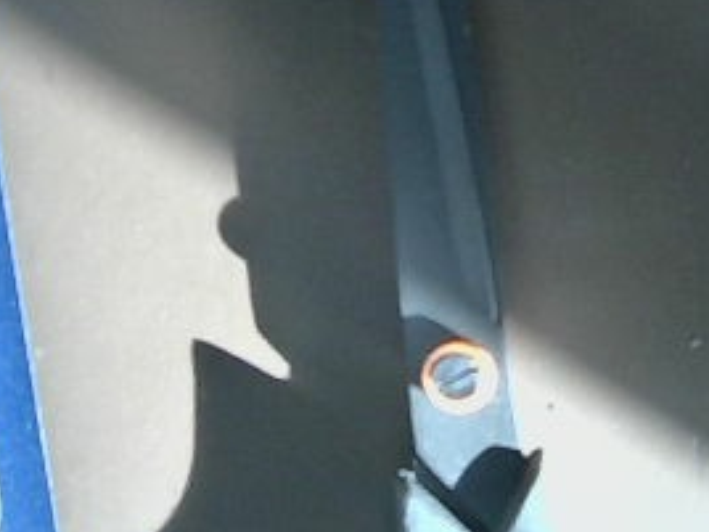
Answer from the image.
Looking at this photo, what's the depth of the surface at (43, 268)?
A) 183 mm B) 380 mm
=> A) 183 mm
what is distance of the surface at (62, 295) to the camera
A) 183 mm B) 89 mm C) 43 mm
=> A) 183 mm
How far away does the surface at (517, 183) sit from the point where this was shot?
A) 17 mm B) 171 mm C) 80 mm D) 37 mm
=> B) 171 mm
